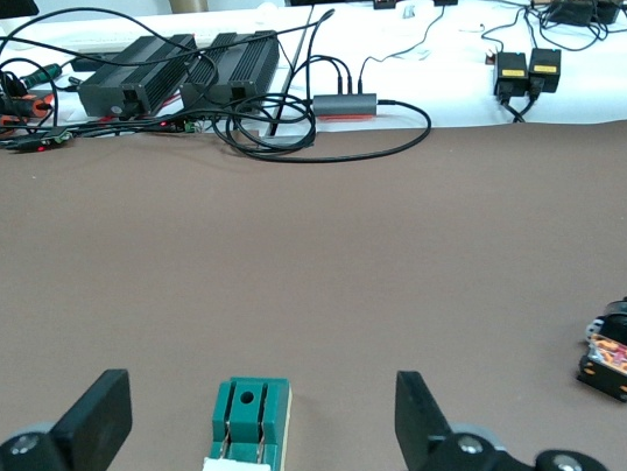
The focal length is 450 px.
Input: Find the distance between the spot at 119,342 and the camera.
Output: 39.0 centimetres.
Input: Farther one, the switch at 245,436 or the spot at 30,329?
Output: The spot at 30,329.
Input: I want to know how far the spot at 119,342 is from the switch at 245,436.
Output: 16.9 centimetres.
Input: Quick one: depth of the spot at 599,175?
Output: 51.9 centimetres.
Input: Can you tell if the spot at 432,131 is more than 40 centimetres away from the camera? Answer yes or no.
Output: Yes.
Input: i need the depth for the spot at 472,55
Output: 83.7 centimetres.
Input: The spot at 599,175 from the spot at 542,120, distance?
Output: 15.3 centimetres.
Input: What depth would a depth sensor at the camera report for the spot at 542,120?
Output: 64.0 centimetres.
